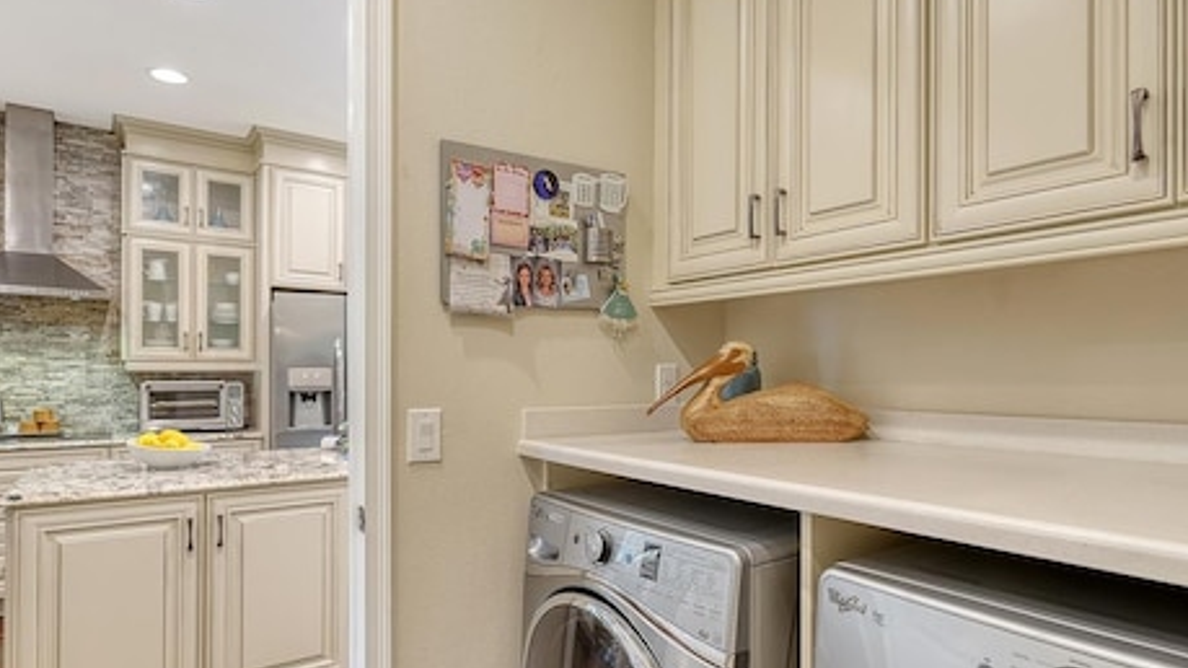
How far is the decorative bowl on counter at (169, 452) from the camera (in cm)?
252.1
